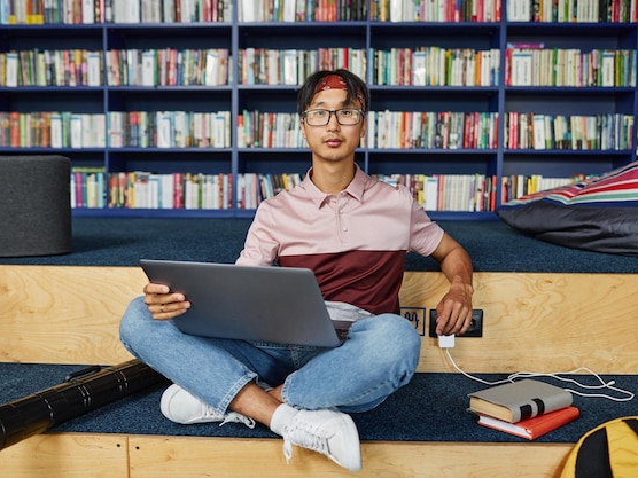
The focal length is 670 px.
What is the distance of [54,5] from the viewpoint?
3.75 metres

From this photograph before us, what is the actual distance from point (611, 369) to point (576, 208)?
606mm

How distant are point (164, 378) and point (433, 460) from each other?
0.71 m

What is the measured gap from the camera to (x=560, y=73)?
368 cm

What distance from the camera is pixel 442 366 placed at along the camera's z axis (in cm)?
184

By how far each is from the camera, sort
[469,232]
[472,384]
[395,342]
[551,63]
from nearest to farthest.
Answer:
[395,342]
[472,384]
[469,232]
[551,63]

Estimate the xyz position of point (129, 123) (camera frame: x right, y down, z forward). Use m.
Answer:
(-1.08, -0.66, 3.83)

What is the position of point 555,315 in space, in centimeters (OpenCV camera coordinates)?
(63, 20, 179)

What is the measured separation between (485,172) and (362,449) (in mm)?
2959

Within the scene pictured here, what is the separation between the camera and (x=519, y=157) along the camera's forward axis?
4.03 meters

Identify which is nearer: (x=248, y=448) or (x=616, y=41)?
(x=248, y=448)

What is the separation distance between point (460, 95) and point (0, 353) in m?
2.92

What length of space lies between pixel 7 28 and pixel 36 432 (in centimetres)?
314

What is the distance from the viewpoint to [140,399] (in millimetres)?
1579

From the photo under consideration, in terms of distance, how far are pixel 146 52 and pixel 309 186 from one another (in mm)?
2595

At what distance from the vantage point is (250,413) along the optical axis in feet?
4.32

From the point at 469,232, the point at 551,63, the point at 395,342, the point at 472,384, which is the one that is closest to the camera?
the point at 395,342

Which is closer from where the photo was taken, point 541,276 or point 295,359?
point 295,359

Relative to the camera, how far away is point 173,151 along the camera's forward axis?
13.1 feet

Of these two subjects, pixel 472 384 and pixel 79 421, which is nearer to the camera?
pixel 79 421

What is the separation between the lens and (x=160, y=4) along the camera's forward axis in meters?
3.71

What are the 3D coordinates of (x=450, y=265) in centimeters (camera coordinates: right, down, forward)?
(31, 6, 159)

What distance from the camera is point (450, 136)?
12.3ft
